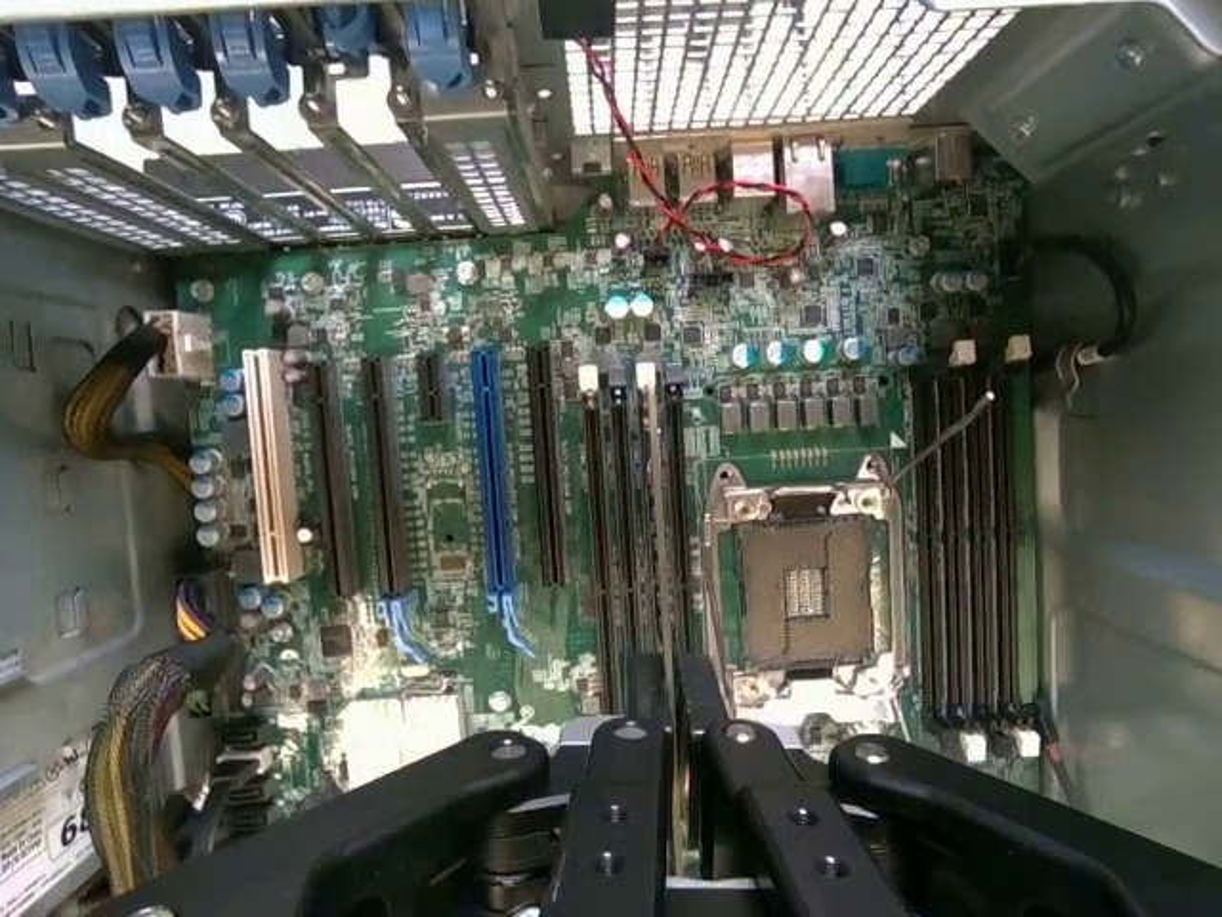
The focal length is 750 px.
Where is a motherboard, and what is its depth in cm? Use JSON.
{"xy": [499, 467], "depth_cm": 28.1}
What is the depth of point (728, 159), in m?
0.263
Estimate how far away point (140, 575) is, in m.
0.264
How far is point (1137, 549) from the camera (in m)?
0.239
